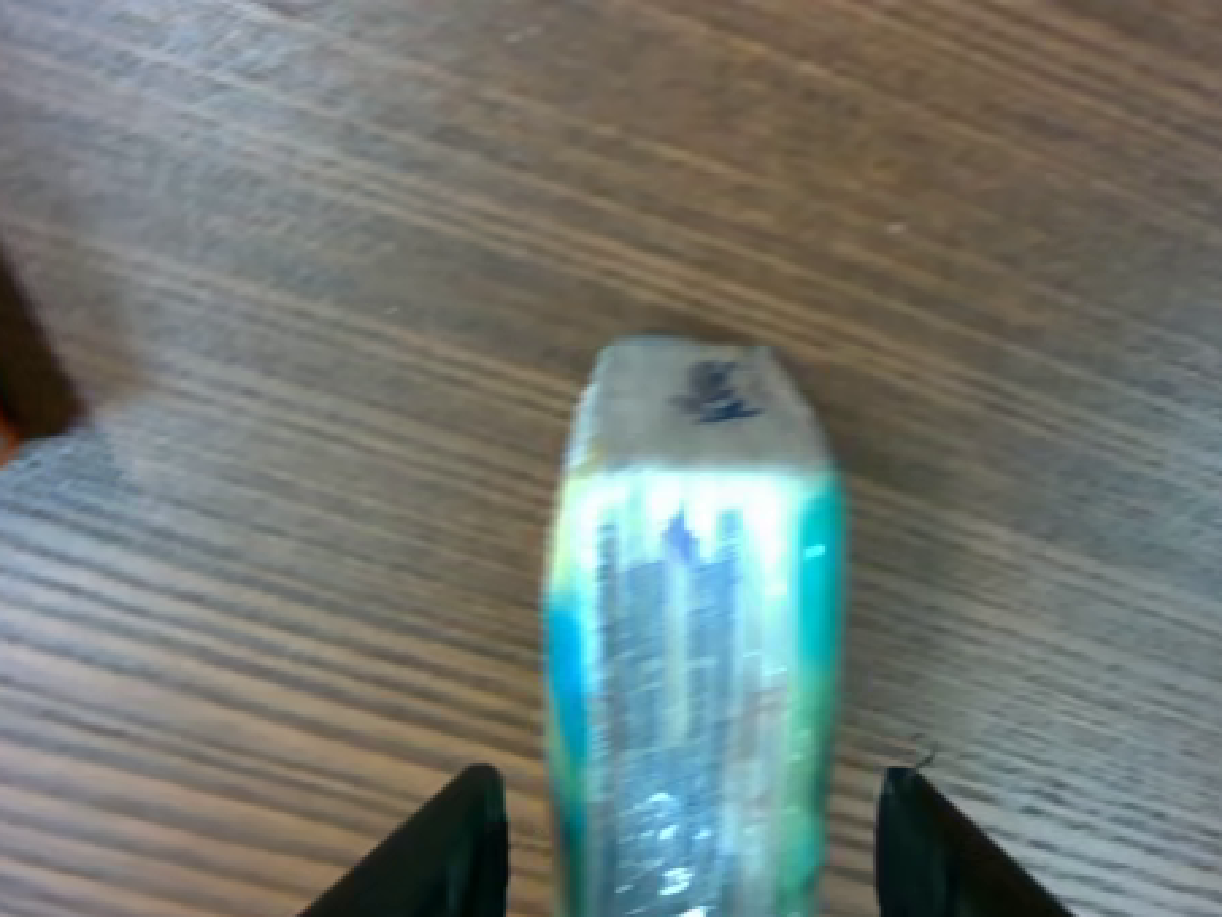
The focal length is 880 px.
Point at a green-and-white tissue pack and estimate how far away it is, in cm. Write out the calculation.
Position in the image: (696, 536)
Edge pixels: (547, 655), (836, 655)
Span in the image = 836 - 547 = 289 px
True span: about 2.7 cm
Depth = focal length * true span / span in the image = 880 * 2.7 / 289 = 8.2 cm
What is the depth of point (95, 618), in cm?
13.6
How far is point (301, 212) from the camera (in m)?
0.116
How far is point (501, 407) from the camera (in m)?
0.125
